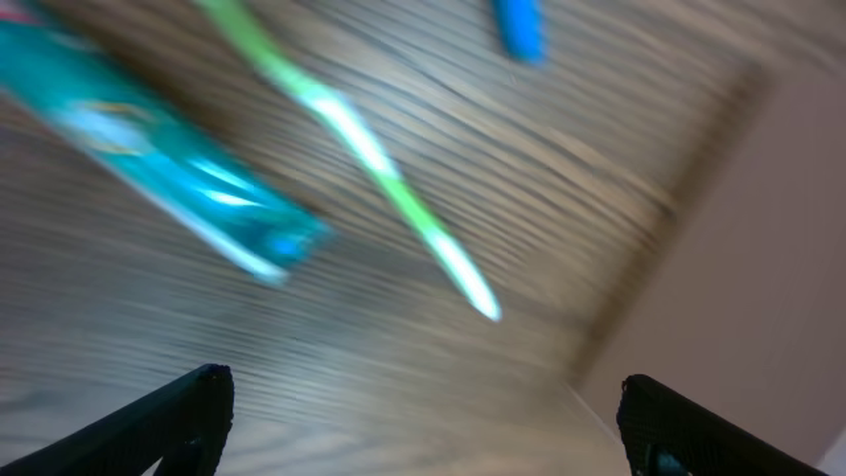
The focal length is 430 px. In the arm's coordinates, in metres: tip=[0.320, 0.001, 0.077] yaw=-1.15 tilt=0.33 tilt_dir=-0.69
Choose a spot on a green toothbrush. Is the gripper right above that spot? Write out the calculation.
Green toothbrush: at (321, 99)
Spot straight below the gripper: (360, 258)
Offset right in the picture ≈ -0.013 m
Offset up in the picture ≈ 0.062 m
Picture right, in the arm's axes = (cos(yaw), sin(yaw)) = (cos(-1.15), sin(-1.15)) = (0.408, -0.913)
Picture up, in the arm's axes = (-sin(yaw), cos(yaw)) = (0.913, 0.408)
Move = offset right × picture right + offset up × picture up = -0.013 × (0.408, -0.913) + 0.062 × (0.913, 0.408) = (0.051, 0.037) m
Goal = tip + move = (0.320, 0.001) + (0.051, 0.037) = (0.371, 0.038) m
Distance to move = √(0.051² + 0.037²) = 0.063 m
Lined up (within 0.02 m)? 0.063 ≥ 0.02, so no
